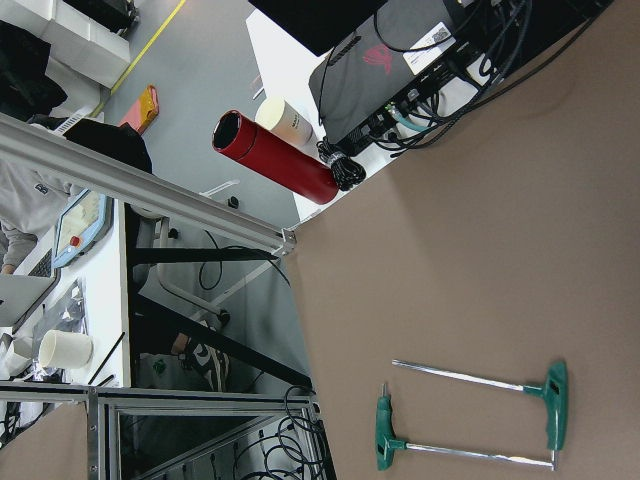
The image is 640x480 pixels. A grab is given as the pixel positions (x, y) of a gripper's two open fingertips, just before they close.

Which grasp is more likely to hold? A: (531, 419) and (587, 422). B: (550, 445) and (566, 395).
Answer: A

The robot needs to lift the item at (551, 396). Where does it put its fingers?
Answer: [[556, 356], [556, 456]]

